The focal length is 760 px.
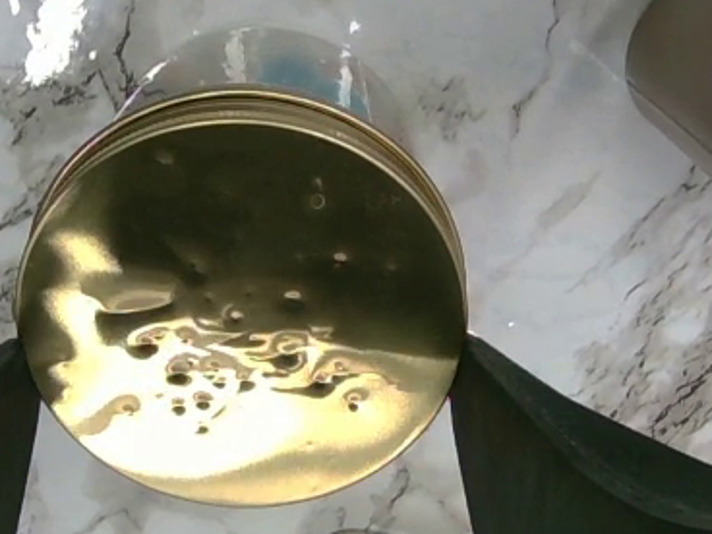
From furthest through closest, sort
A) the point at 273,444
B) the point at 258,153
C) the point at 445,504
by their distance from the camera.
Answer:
1. the point at 445,504
2. the point at 273,444
3. the point at 258,153

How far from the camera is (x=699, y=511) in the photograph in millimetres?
70

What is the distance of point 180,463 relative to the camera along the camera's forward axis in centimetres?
14.6

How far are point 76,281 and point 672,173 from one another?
5.94 inches

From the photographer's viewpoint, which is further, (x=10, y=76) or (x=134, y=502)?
(x=134, y=502)

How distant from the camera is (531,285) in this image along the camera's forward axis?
217 millimetres

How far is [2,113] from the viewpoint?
0.620 feet

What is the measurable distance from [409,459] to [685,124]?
5.40 inches

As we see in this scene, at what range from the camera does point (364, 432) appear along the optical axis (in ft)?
0.478

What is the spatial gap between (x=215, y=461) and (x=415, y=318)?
48 mm

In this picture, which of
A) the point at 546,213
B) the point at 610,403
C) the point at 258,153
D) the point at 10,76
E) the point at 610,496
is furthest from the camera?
the point at 610,403

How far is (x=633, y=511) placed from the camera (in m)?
0.077

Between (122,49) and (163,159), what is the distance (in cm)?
7.6

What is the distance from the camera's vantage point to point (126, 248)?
127 millimetres

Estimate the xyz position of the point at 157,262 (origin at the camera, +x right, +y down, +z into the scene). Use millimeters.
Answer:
(-34, -1, 128)

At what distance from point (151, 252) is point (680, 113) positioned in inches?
4.32

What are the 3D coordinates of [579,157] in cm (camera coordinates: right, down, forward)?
(5.6, -2.8, 19.9)

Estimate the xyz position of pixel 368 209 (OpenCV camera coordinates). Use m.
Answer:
(0.002, -0.010, 0.128)

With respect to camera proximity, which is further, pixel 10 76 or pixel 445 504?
pixel 445 504

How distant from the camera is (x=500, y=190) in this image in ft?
0.666

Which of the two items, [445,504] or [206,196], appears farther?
[445,504]

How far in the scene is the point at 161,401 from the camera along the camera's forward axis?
140 mm

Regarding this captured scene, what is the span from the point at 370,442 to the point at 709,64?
0.097 m
